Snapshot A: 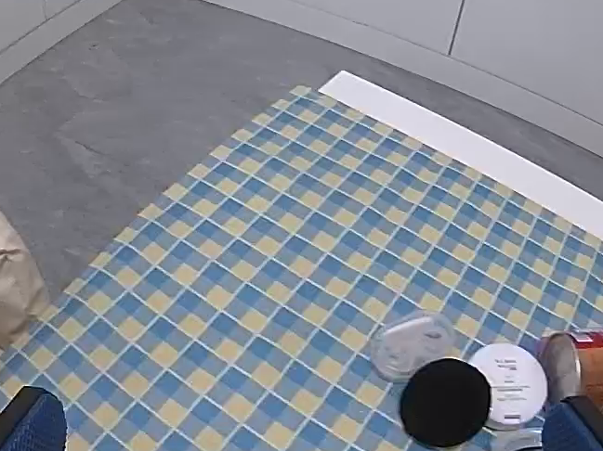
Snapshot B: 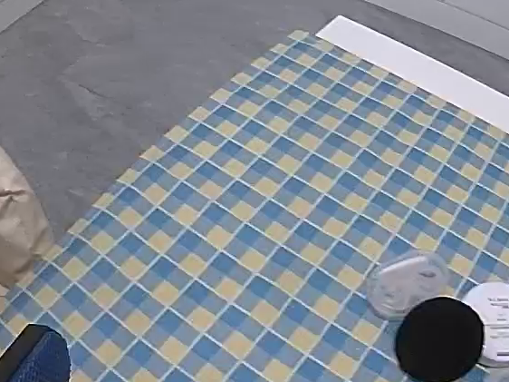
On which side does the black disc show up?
Right.
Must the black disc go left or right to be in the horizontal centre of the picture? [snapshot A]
Left.
